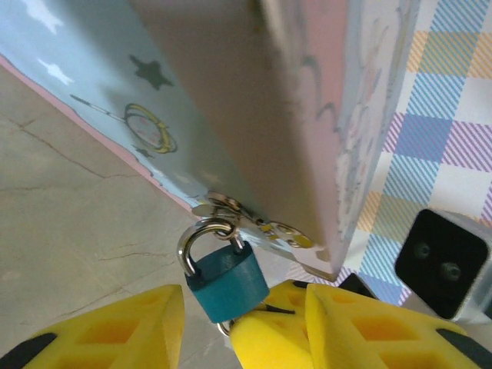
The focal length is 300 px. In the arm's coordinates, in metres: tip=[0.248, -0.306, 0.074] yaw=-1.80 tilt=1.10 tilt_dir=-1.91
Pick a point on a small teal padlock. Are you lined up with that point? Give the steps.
Small teal padlock: at (228, 282)
Where the gripper would land if it went straight down: (208, 284)
Error right in the image ≈ 0.005 m
Error up in the image ≈ -0.001 m
Image right, in the arm's axes = (cos(yaw), sin(yaw)) = (cos(-1.80), sin(-1.80)) = (-0.227, -0.974)
Image up, in the arm's axes = (-sin(yaw), cos(yaw)) = (0.974, -0.227)
Move = error right * image right + error up * image up = 0.005 * (-0.227, -0.974) + (-0.001) * (0.974, -0.227) = (-0.002, -0.005) m
Goal = tip + move = (0.248, -0.306) + (-0.002, -0.005) = (0.246, -0.311) m
Distance to move = sqrt((-0.002)^2 + (-0.005)^2) = 0.005 m
Lined up (within 0.02 m)? 0.005 < 0.02, so yes
